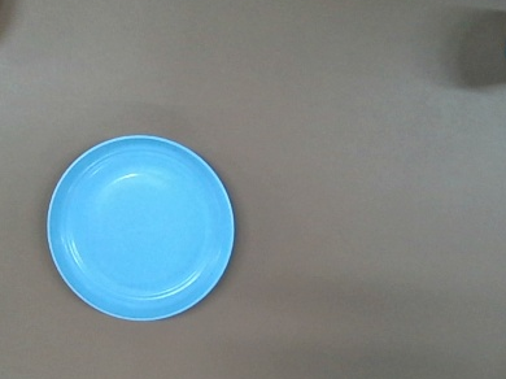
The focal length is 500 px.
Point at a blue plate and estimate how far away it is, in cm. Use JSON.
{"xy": [139, 229], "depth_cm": 55.2}
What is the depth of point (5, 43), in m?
0.523
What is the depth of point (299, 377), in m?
0.585
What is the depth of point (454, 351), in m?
0.576
